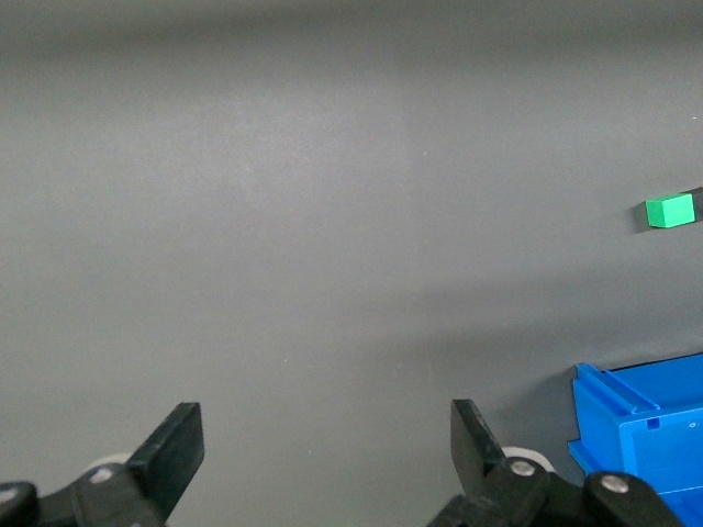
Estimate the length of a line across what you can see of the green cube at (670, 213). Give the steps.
Real size: about 4.0 cm
Edge pixels: (668, 194), (672, 226)
Apparent size = sqrt((672 - 668)^2 + (226 - 194)^2) = 32 px
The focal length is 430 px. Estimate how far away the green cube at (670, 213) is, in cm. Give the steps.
Distance from the camera = focal length * real size / apparent size = 430 * 4.0 / 32 = 53.8 cm
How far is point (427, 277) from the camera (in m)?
0.578
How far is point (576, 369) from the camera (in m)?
0.595
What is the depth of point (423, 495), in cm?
63.0
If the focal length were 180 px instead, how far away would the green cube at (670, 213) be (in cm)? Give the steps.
Distance from the camera = focal length * real size / apparent size = 180 * 4.0 / 32 = 22.5 cm
